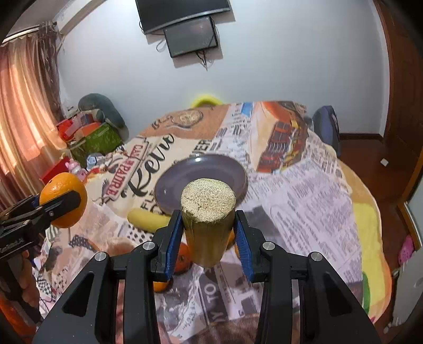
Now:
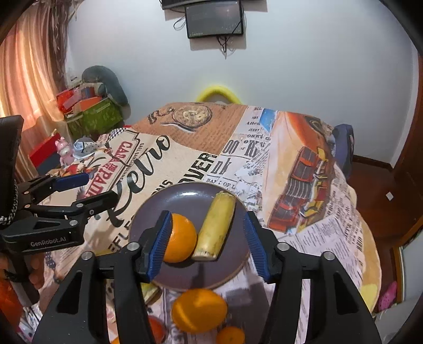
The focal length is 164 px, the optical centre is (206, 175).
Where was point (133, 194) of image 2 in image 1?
[152, 173]
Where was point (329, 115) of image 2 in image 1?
[310, 102]
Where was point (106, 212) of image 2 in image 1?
[131, 191]
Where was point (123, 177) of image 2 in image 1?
[141, 166]
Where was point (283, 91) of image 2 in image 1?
[263, 89]
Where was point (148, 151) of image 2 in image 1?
[158, 145]
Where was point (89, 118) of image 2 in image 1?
[92, 142]
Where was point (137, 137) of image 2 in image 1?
[146, 140]
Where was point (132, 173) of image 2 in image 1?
[148, 161]
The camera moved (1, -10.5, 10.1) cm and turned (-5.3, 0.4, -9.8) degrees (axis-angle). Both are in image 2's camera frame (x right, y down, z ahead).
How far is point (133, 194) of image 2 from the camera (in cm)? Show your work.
Same point in image 1: (152, 173)
Lens distortion: too large to triangulate
Depth by eye ≈ 31.8 cm
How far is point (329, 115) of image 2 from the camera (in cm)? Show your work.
Same point in image 1: (310, 102)
Lens distortion: too large to triangulate
Depth by eye ≈ 100.2 cm
